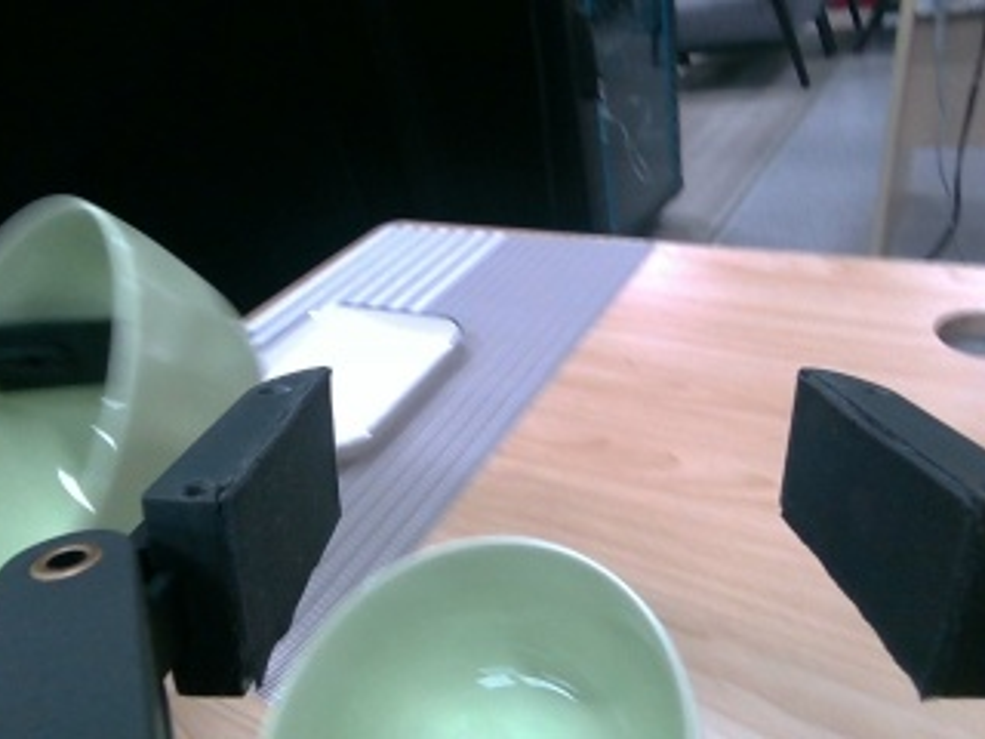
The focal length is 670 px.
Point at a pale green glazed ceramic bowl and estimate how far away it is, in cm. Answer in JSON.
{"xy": [497, 642], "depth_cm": 24.2}
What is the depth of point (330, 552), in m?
0.353
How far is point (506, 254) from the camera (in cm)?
60.9
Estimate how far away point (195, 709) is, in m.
0.295
